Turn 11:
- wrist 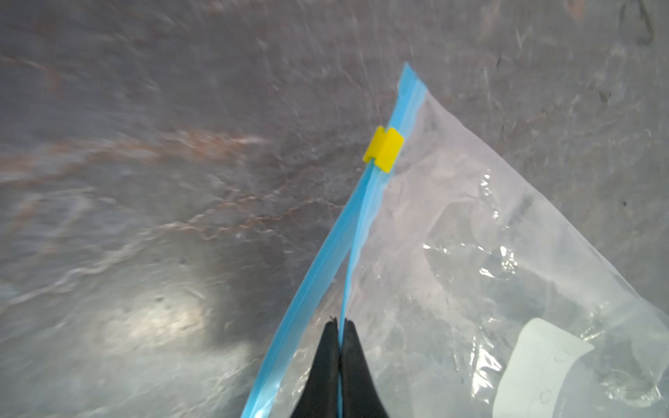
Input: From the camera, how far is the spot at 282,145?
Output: 10.5 cm
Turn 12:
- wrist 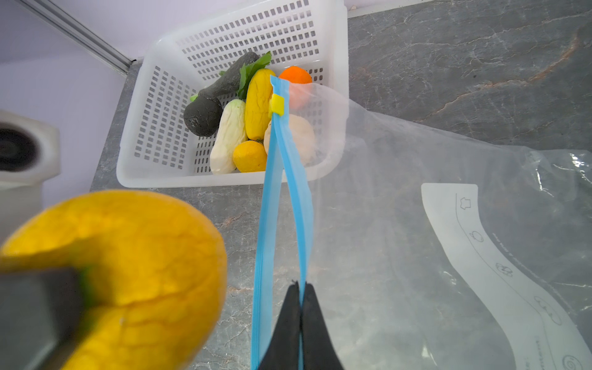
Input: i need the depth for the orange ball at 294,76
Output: 31.7 cm
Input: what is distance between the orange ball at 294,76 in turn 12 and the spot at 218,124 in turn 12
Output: 16.4 cm
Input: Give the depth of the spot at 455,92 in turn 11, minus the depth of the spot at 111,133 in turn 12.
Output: -40.6 cm
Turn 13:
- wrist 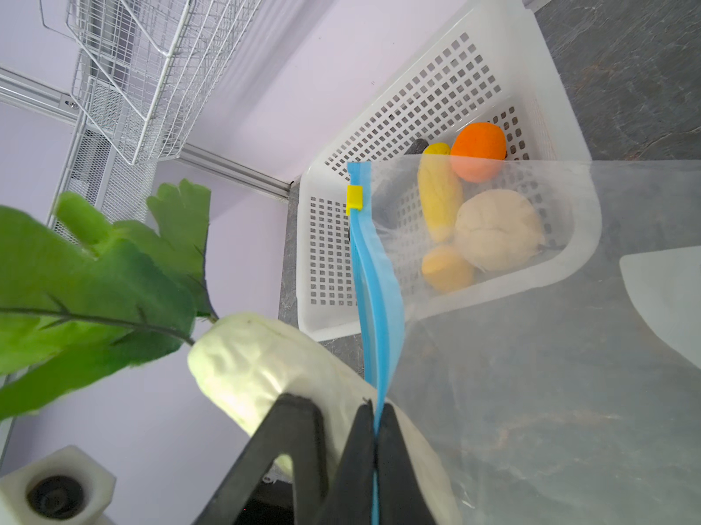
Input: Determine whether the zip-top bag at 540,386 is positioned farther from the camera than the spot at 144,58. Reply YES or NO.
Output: NO
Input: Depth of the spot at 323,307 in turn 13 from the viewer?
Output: 42.2 cm
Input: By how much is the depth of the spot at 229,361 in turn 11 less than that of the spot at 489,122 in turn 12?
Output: 15.8 cm
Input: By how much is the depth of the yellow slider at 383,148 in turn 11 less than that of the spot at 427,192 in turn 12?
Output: 18.2 cm
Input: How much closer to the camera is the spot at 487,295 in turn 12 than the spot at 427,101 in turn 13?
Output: 10.6 cm
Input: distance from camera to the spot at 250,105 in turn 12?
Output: 33.0 cm
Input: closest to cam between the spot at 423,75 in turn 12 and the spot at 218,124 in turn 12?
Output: the spot at 423,75 in turn 12
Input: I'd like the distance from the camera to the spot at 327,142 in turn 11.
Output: 11.1 cm
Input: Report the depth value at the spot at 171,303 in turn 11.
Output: 9.8 cm
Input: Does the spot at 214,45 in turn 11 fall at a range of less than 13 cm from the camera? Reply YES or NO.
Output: YES
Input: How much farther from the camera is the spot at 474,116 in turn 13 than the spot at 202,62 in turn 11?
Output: 25.1 cm
